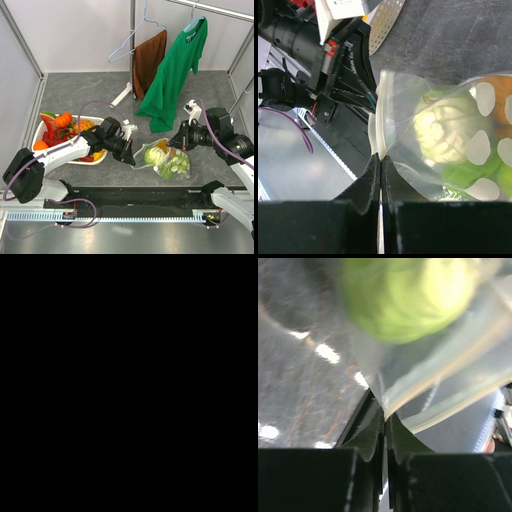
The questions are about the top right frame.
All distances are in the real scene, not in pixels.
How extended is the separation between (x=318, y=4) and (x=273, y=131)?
646 millimetres

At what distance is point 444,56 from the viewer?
1.239ft

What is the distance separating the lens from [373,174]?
10.6 cm

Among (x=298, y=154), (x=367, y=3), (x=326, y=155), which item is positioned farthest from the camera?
(x=298, y=154)

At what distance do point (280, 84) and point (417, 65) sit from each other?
11.91 inches

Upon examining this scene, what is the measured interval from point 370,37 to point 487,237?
1.370 ft

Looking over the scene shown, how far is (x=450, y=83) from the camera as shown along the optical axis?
37.2 cm

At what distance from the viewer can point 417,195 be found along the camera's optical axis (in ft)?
0.270

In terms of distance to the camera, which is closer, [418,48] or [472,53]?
[472,53]

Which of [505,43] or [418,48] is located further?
[418,48]

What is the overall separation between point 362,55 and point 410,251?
263 mm

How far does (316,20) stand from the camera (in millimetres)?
260

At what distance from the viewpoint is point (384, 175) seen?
107 mm

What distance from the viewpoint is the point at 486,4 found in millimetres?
337

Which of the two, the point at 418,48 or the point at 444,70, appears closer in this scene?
the point at 444,70

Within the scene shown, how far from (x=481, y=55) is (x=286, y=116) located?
560 millimetres

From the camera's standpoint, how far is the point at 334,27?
0.229 meters

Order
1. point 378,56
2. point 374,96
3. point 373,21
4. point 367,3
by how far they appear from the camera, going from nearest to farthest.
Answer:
point 367,3 → point 374,96 → point 373,21 → point 378,56

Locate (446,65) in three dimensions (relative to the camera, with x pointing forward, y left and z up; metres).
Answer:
(0.376, -0.103, 0.104)

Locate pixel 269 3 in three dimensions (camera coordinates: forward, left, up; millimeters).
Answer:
(224, 117, 125)

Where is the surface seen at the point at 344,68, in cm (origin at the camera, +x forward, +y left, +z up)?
(27.1, 4.8, 7.0)

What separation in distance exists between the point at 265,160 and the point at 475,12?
776mm

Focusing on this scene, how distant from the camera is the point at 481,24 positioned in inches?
13.44
